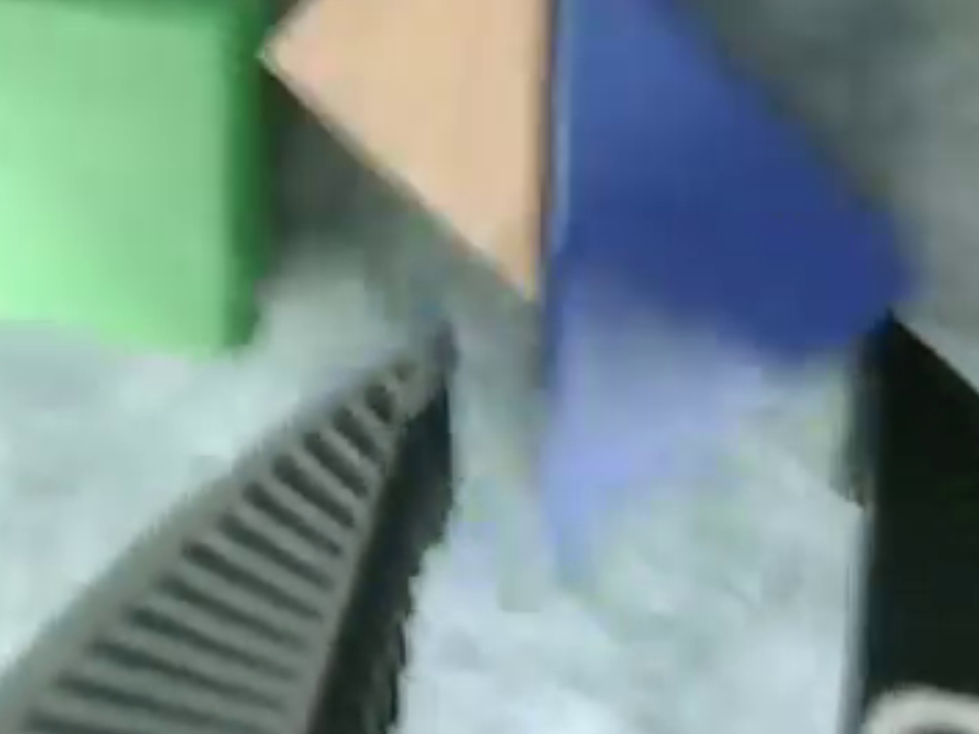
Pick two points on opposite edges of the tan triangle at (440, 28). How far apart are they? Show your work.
Physical size ≈ 2.3 cm
Endpoints: (283, 20), (550, 35)
Size in pixels = √((550 - 283)² + (35 - 20)²) = 267 px
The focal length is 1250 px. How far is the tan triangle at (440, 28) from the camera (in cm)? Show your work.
Distance from the camera = focal length × physical size / size in pixels = 1250 × 2.3 / 267 = 10.8 cm
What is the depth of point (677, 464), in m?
0.130
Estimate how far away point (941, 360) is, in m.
0.119
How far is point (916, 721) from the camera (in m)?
0.074
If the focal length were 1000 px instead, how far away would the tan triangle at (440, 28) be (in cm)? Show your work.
Distance from the camera = focal length × physical size / size in pixels = 1000 × 2.3 / 267 = 8.6 cm
